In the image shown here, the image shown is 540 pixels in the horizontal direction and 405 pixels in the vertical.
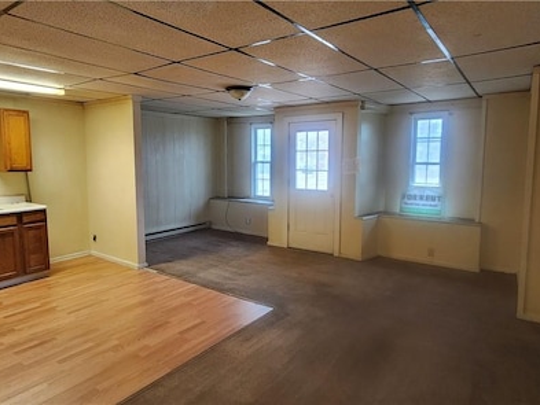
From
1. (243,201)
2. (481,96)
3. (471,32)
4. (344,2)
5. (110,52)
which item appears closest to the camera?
(344,2)

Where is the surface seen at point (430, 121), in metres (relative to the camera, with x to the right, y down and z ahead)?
(2.23, -1.13, 5.33)

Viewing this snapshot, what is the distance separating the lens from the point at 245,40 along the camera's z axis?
2404 mm

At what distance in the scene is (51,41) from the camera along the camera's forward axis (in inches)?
96.1

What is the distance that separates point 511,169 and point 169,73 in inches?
162

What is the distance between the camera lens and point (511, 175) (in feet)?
15.4

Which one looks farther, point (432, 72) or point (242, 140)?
point (242, 140)

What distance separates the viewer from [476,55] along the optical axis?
9.18 ft

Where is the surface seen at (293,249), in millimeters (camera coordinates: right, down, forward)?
(365, 744, 6032)

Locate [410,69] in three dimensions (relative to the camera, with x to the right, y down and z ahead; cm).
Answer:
(118, -112, 322)

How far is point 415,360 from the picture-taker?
2.72 meters

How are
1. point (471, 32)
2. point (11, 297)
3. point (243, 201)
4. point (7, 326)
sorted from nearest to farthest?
point (471, 32) < point (7, 326) < point (11, 297) < point (243, 201)

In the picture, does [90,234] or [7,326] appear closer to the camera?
[7,326]

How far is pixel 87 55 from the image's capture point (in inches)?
109

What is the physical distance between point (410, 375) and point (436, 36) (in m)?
2.17

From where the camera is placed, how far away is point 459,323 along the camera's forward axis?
3355 mm

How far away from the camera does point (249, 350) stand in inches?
112

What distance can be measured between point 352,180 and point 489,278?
205cm

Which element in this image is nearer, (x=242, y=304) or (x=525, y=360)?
(x=525, y=360)

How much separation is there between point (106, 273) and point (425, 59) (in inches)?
164

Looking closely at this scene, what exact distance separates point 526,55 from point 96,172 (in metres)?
5.01

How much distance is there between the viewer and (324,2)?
182cm

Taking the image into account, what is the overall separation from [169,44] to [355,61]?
1393 mm
